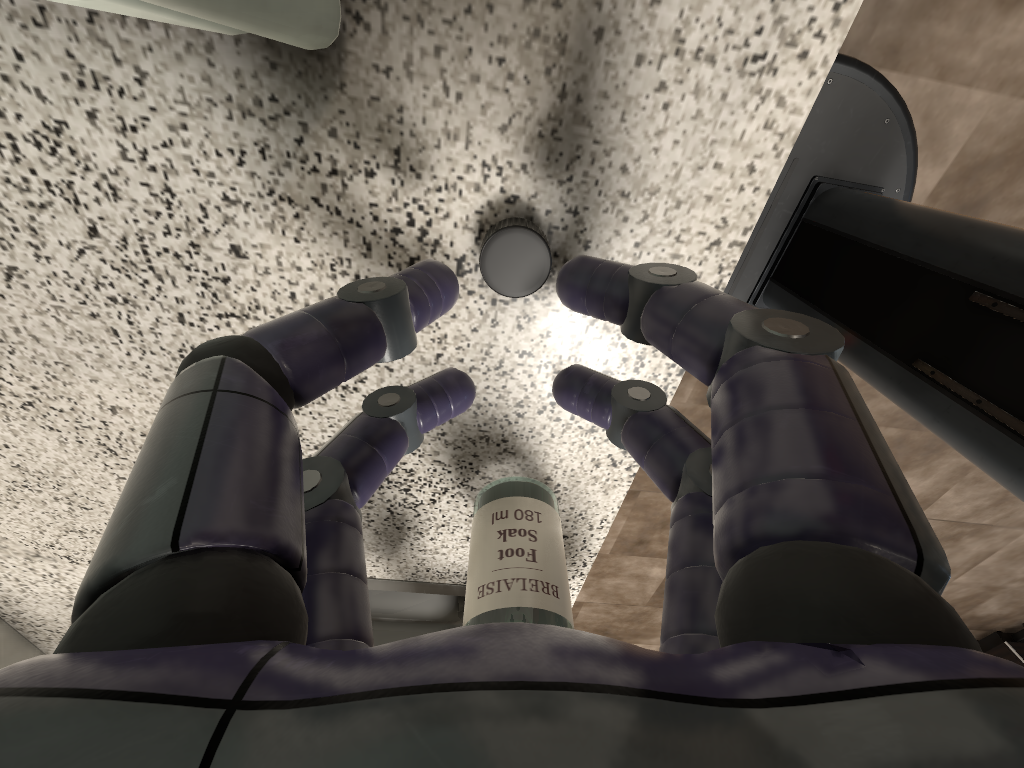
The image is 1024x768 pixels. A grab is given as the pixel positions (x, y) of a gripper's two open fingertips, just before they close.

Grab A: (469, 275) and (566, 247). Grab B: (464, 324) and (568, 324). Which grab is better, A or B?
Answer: A

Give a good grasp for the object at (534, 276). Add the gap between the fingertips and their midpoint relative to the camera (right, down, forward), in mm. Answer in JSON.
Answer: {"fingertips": [[456, 257], [572, 252]], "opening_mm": 53, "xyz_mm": [1, -59, 180]}

